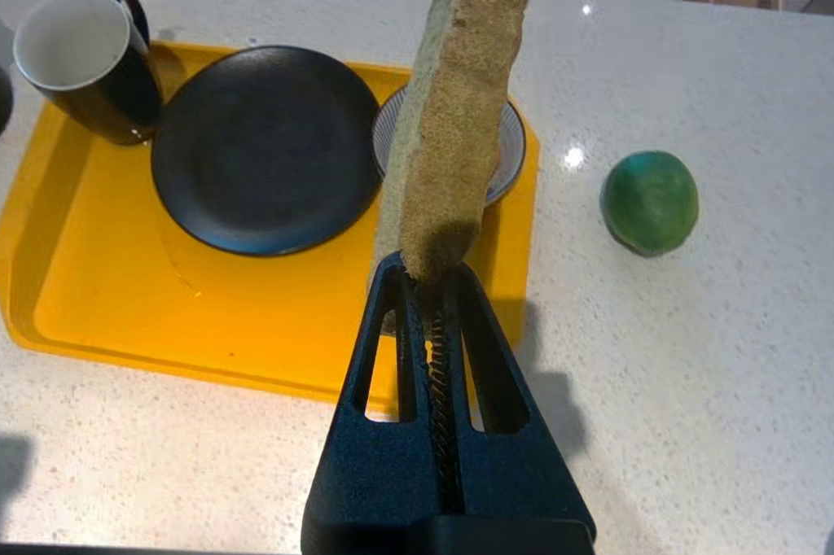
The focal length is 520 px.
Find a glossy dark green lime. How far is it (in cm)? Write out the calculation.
Location: (648, 202)
Endpoints: (627, 156), (674, 249)
Size in the image = √((674 − 627)² + (249 − 156)²) = 104 px
Actual size ≈ 8.1 cm
Distance from the camera = focal length × actual size ÷ size in the image = 520 × 8.1 ÷ 104 = 40.5 cm
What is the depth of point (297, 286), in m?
0.44
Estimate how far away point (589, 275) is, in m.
0.44
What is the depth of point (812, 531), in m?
0.38
